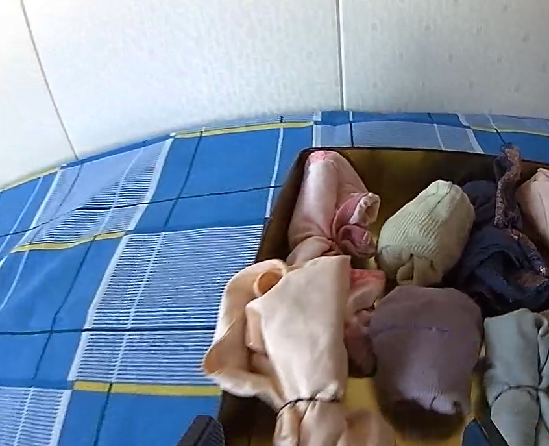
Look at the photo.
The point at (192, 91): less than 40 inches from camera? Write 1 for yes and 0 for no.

1

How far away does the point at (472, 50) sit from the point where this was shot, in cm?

Close to 43.1 centimetres.

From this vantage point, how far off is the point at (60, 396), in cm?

The point at (60, 396) sits about 25.4 centimetres away.

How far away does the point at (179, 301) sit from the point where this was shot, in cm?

Looks like 30.5 centimetres.

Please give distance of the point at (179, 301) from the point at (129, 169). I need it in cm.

The distance is about 24.1 centimetres.

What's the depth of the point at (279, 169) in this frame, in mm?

Maybe 415 millimetres.

